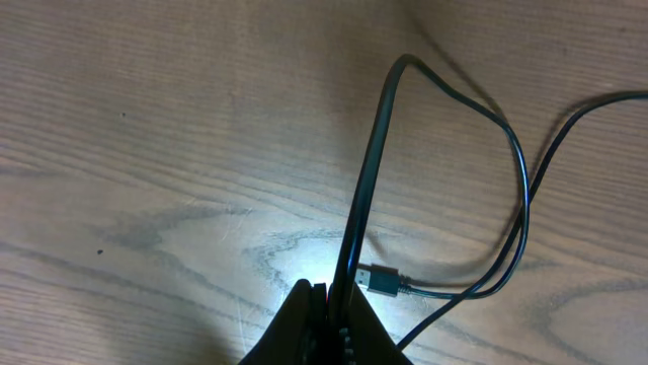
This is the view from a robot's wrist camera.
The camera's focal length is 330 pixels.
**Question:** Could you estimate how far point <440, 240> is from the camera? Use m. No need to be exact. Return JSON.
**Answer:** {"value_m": 0.24}

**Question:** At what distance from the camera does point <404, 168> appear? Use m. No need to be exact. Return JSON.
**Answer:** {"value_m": 0.23}

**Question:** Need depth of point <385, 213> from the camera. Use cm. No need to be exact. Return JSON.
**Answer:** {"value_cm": 24}

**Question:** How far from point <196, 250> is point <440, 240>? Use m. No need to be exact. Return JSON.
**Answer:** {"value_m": 0.18}

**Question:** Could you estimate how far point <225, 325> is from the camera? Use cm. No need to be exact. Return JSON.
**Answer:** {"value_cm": 25}

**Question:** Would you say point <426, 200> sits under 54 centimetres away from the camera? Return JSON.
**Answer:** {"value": true}

